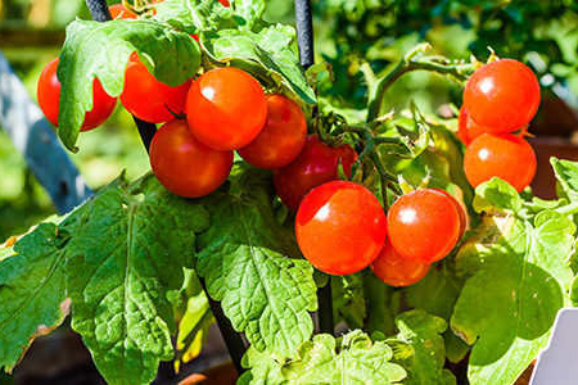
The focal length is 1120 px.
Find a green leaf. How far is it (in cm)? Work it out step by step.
Position in the image: (257, 268)
Endpoints: (231, 176), (288, 356)
Span in pixels = sqrt((288 - 231)^2 + (356 - 176)^2) = 189 px
Actual span: about 6.2 cm
Depth = focal length * actual span / span in pixels = 1120 * 6.2 / 189 = 36.7 cm
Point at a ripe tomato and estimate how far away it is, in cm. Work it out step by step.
Position in the image: (341, 227)
Endpoints: (337, 181), (344, 273)
Span in pixels = sqrt((344 - 337)^2 + (273 - 181)^2) = 92 px
Actual span: about 2.9 cm
Depth = focal length * actual span / span in pixels = 1120 * 2.9 / 92 = 35.3 cm
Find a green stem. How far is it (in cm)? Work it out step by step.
Position in the image: (405, 68)
Endpoints: (367, 90), (473, 63)
Span in pixels = sqrt((473 - 367)^2 + (90 - 63)^2) = 109 px
Actual span: about 4.1 cm
Depth = focal length * actual span / span in pixels = 1120 * 4.1 / 109 = 42.1 cm
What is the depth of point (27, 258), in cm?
37.1
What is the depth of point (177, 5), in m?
0.364
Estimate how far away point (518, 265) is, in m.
0.395
